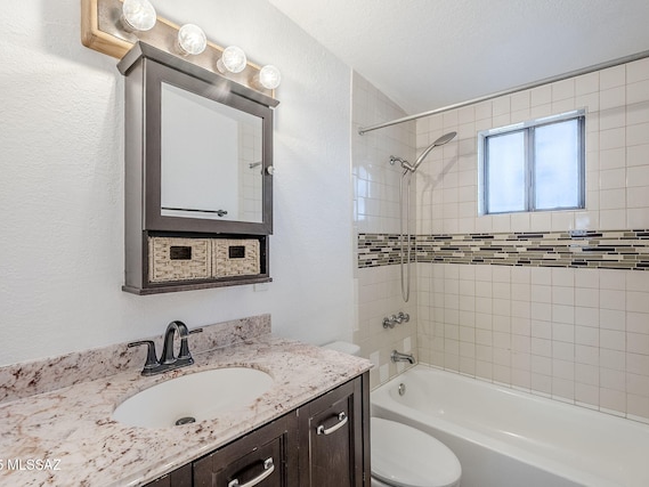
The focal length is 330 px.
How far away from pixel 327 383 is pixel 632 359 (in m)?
1.95

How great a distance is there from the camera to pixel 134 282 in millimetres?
1064

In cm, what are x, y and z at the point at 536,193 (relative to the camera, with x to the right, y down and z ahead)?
(145, -34, 227)

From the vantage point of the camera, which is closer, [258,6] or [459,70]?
[258,6]

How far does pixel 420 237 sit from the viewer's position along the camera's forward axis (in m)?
2.68

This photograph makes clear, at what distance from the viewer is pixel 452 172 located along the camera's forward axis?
253cm

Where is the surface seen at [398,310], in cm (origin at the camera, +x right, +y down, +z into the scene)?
(55, 50, 246)

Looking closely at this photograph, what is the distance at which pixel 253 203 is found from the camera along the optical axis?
1376 mm

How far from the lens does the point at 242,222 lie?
1.32 metres

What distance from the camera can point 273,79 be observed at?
1.45m

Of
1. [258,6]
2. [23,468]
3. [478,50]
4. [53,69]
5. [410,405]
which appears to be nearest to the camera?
[23,468]

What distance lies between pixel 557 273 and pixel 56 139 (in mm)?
2561

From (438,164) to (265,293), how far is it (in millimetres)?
1778

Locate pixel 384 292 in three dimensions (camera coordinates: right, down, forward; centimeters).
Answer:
(42, 34, 233)

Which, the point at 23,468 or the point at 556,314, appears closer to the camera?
the point at 23,468

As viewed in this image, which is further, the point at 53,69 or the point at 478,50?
the point at 478,50

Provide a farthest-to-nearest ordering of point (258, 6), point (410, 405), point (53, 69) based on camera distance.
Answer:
point (410, 405), point (258, 6), point (53, 69)

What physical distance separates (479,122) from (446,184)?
1.58ft

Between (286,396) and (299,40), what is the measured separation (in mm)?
1665

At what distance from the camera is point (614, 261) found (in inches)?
75.6

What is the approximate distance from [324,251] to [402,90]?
131cm

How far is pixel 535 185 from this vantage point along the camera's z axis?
2.28m

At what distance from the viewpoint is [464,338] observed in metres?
2.47
